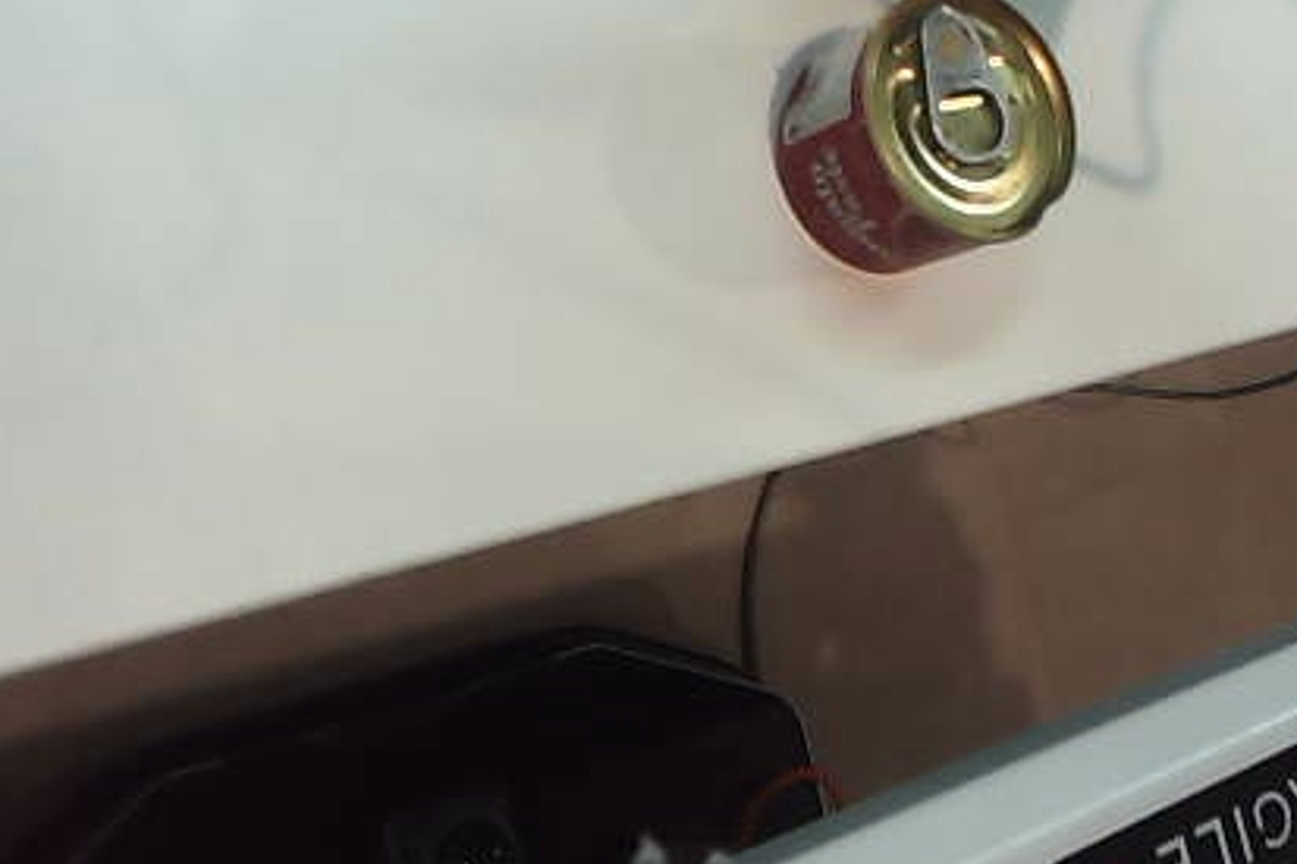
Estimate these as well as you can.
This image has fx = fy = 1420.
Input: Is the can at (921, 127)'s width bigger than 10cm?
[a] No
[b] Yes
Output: a
